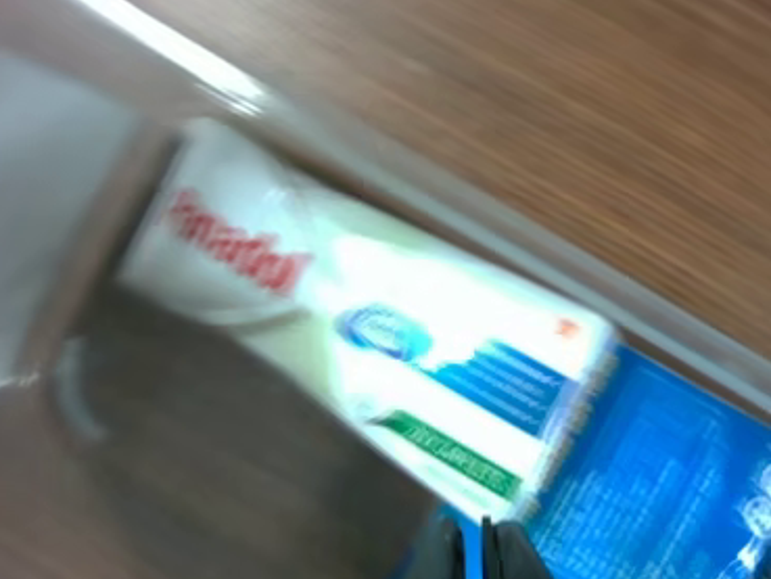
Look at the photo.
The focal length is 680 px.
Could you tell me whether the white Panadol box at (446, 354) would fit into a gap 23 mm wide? No
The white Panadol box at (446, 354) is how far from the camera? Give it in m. 0.162 m
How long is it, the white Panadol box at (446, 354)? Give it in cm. 11.9 cm
